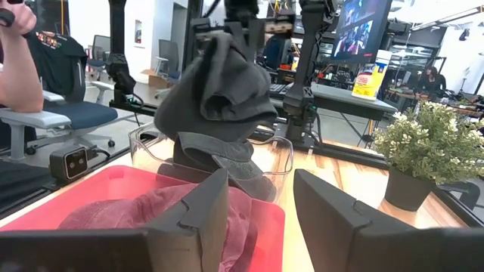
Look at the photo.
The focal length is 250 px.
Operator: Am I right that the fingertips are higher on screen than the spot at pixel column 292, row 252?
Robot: Yes.
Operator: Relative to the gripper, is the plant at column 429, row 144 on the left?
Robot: No.
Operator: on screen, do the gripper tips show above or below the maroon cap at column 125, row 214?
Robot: Above.
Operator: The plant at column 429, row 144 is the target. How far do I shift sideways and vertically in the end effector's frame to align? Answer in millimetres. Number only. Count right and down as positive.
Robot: (320, 105)
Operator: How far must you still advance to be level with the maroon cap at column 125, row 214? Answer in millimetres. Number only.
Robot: 121
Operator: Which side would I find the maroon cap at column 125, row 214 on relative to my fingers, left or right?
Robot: left
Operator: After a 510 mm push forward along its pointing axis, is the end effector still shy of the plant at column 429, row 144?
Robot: No.
